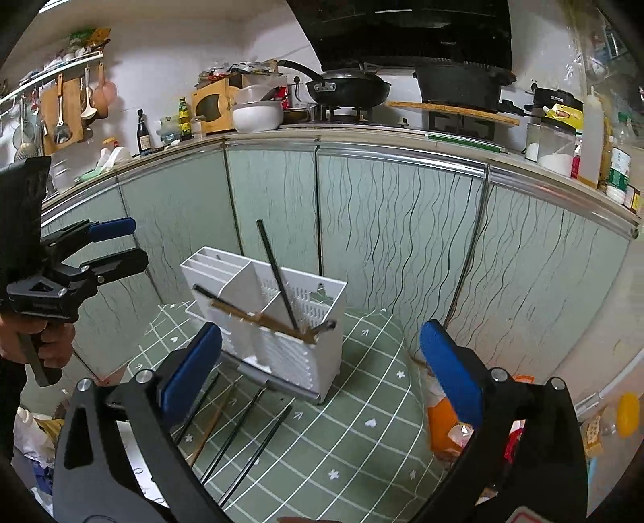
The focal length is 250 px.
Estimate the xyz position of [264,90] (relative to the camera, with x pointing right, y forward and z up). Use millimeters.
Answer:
(-194, 710, 583)

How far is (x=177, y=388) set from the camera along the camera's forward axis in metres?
0.065

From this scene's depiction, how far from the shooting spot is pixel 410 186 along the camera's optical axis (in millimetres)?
532

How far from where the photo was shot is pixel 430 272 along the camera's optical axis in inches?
23.51

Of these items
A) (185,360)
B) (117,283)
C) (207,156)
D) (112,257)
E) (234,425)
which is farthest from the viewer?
(207,156)

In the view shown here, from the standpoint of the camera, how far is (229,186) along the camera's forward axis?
95.4cm

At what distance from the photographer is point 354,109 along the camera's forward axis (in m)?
0.850

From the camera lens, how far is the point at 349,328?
0.455 metres

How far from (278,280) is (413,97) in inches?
40.55

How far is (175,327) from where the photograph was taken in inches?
17.66

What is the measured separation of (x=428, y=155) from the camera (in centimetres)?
47.1

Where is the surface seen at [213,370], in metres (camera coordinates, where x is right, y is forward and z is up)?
(-0.184, 0.372, -0.198)

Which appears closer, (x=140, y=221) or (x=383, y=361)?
(x=383, y=361)

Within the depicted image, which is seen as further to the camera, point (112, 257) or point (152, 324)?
point (152, 324)

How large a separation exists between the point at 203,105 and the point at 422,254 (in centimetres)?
128.9

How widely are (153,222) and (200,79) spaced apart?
0.906 meters

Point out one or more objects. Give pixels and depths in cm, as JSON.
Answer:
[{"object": "white holder", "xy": [290, 354], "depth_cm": 27.2}, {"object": "green mat", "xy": [362, 402], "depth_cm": 32.8}]

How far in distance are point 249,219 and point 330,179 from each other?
1.455ft
